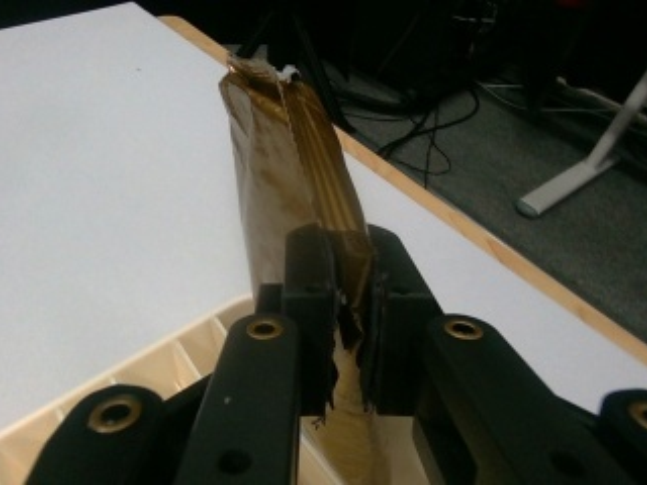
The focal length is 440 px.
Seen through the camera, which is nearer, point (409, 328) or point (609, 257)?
point (409, 328)

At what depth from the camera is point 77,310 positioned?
10.33 inches

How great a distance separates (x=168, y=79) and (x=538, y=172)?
1.38 metres

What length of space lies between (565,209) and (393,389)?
1.51 metres

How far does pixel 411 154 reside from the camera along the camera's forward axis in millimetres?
1526

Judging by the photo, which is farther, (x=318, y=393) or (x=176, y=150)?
(x=176, y=150)

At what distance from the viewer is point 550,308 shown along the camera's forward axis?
0.30 m

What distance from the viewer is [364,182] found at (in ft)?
1.22

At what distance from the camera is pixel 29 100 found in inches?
16.17

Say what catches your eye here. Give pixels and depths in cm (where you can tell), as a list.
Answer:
- brown packet (292,182)
- grey stand leg (595,172): 147.7 cm

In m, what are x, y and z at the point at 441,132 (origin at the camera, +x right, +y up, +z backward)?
(0.430, 0.403, -1.637)

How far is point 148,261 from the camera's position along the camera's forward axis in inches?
11.58

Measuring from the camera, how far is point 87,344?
0.25m

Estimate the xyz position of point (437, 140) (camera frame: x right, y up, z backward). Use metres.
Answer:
(0.406, 0.366, -1.602)

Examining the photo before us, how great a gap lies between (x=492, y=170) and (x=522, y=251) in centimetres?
36.0

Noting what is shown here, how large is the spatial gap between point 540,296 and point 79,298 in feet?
1.00

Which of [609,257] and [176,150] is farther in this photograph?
[609,257]

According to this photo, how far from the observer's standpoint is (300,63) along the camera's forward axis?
1.60m
